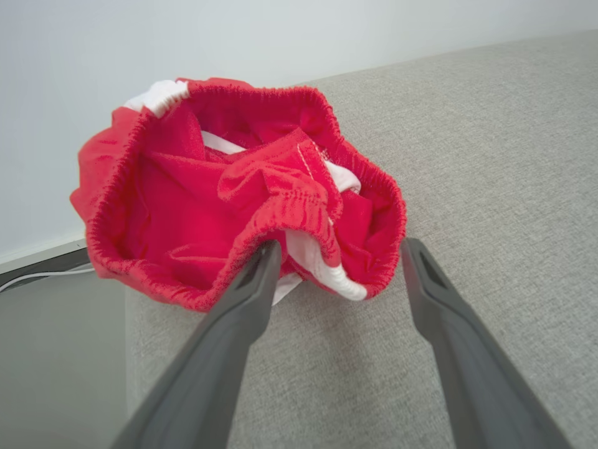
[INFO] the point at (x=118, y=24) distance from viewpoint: 36.3 cm
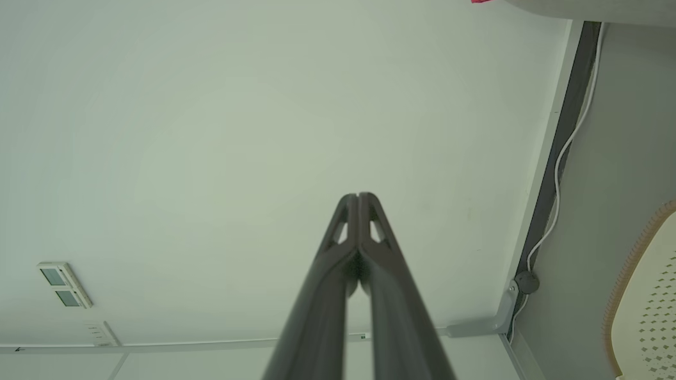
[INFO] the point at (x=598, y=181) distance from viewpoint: 54.7 cm
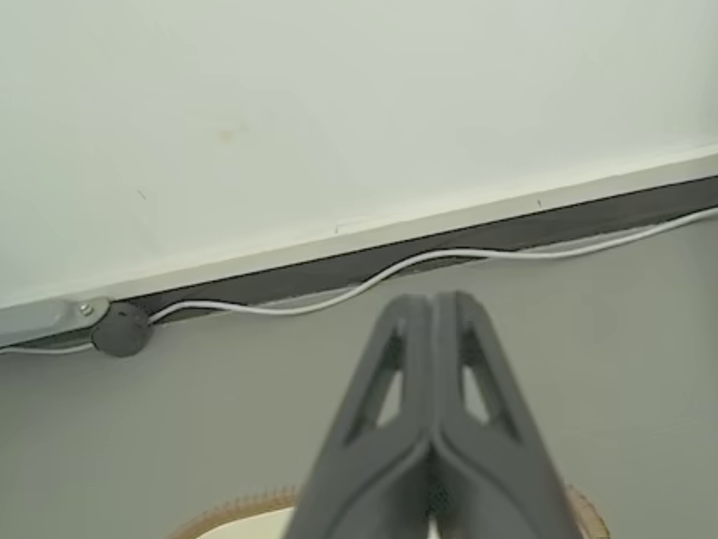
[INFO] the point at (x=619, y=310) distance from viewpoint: 65.6 cm
